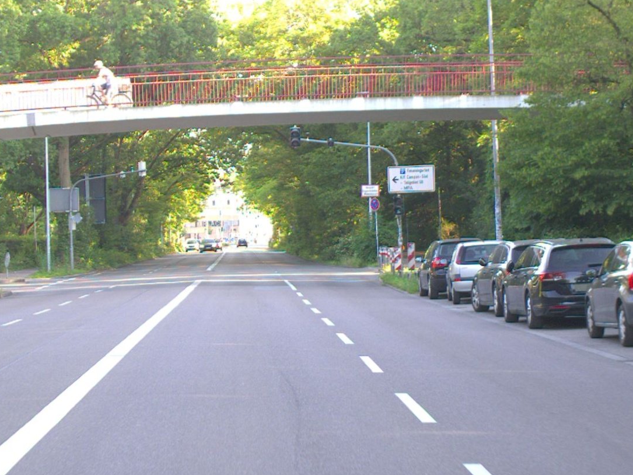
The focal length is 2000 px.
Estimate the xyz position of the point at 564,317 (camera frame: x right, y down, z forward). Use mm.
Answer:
(4120, 1327, 33410)

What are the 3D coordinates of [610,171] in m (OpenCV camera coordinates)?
(7.88, -1.74, 53.94)

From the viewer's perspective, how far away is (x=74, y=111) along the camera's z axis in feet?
207

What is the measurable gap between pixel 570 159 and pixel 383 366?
32.3m

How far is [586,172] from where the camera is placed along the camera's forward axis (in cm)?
5431

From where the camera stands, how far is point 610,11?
5608 centimetres

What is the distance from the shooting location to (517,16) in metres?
77.0

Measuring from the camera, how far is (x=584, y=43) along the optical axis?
178 feet

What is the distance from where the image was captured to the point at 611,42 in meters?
54.4

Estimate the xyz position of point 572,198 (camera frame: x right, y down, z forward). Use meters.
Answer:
(7.03, -1.06, 55.37)

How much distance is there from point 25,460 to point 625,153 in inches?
1821

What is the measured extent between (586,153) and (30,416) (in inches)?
1559

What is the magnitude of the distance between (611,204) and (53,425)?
129 ft

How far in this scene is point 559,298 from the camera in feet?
108

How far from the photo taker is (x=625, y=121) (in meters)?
57.3

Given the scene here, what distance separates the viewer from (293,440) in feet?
48.7
